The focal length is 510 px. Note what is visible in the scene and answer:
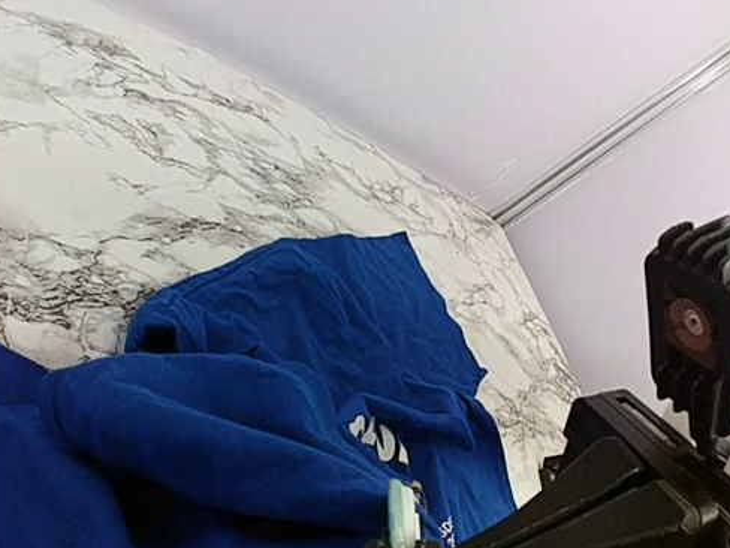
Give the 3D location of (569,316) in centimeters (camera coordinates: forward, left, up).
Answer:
(79.6, -34.1, -7.0)

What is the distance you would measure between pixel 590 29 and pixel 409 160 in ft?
1.057

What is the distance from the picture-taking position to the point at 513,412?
0.498 m

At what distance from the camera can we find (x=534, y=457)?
47.8 centimetres

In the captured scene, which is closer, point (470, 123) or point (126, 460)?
point (126, 460)

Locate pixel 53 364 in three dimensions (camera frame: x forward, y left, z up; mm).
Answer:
(195, 140, -39)

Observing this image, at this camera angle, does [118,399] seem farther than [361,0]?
No

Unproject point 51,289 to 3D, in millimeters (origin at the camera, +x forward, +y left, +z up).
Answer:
(214, 153, -6)

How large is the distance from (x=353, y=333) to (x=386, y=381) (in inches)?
1.67

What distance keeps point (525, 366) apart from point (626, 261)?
1.012ft

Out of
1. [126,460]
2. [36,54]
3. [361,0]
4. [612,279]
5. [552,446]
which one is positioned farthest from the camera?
[612,279]

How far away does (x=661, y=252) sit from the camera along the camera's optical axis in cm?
11.1

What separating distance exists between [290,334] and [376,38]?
37.6 centimetres

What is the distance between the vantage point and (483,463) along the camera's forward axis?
388mm

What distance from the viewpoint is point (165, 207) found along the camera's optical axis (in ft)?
0.995

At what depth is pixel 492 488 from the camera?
37.9 cm

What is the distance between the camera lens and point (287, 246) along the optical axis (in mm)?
363

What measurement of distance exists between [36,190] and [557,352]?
0.695m

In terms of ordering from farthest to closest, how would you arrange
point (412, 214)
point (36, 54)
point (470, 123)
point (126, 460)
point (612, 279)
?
1. point (612, 279)
2. point (470, 123)
3. point (412, 214)
4. point (36, 54)
5. point (126, 460)

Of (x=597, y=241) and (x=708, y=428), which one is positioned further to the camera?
(x=597, y=241)

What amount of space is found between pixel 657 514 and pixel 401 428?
22.5cm

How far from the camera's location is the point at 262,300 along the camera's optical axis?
12.33 inches

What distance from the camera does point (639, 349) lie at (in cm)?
70.2
